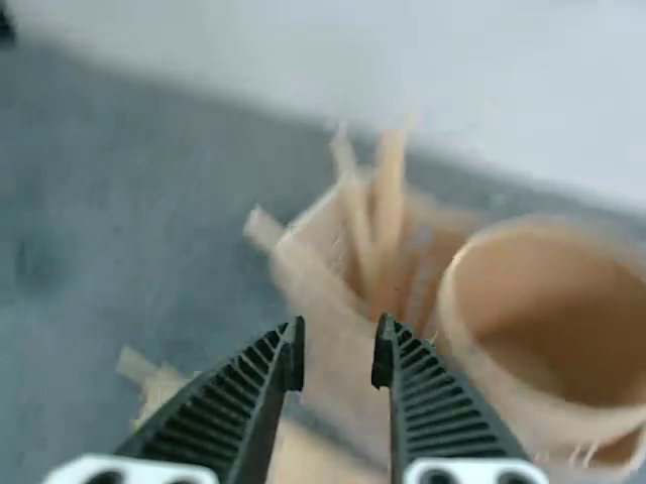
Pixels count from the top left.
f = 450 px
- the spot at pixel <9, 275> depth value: 15 in.
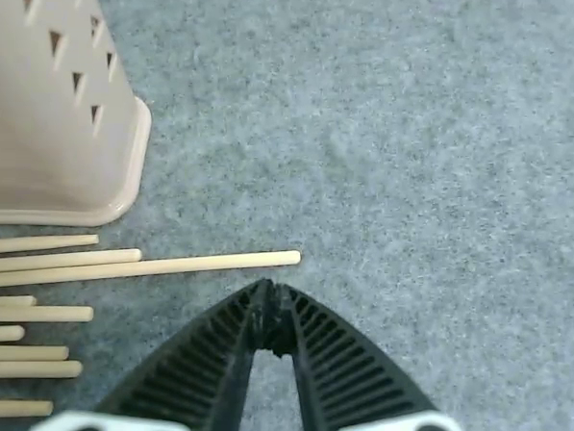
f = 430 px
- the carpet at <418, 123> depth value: 9 in.
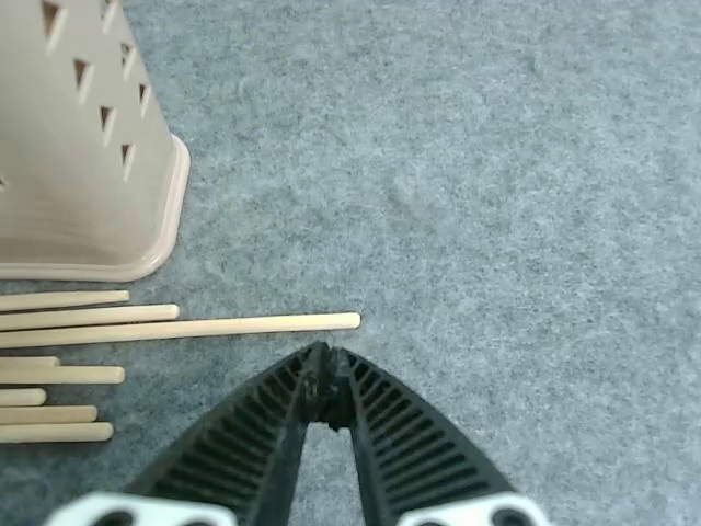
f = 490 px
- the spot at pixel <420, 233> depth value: 8 in.
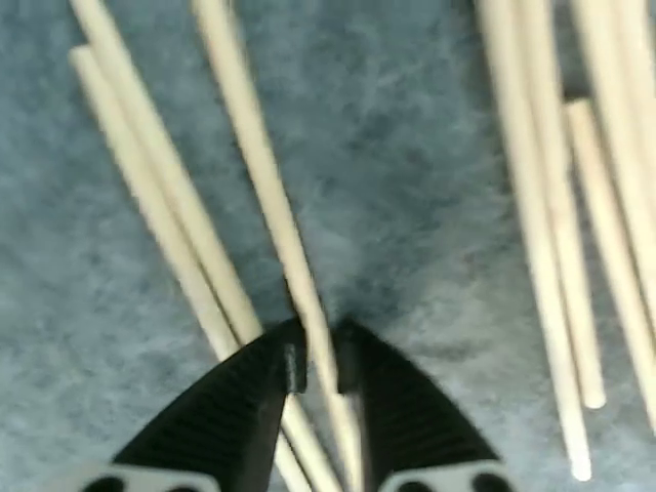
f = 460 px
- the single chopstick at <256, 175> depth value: 4 in.
